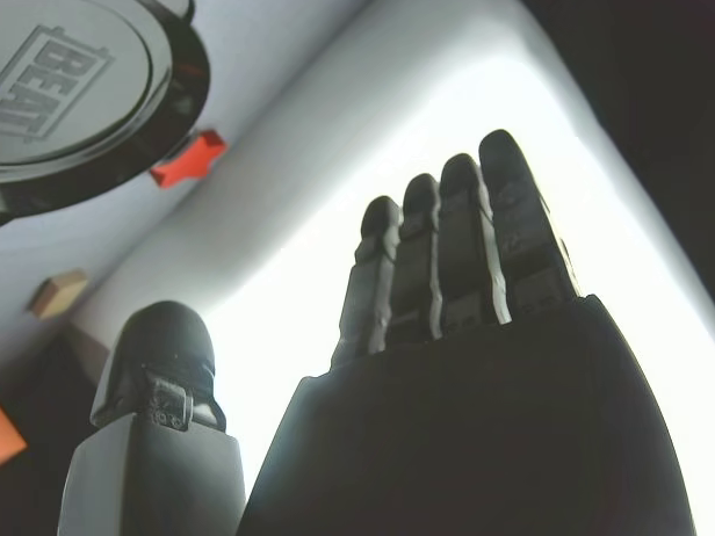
In terms of distance to the camera, between the surface at [2, 223] and the surface at [257, 158] the larger belongs to the surface at [257, 158].
From where the picture was taken, the surface at [151, 56] is about 207 millimetres away.
The image puts the surface at [706, 348] at a depth of 295 millimetres.
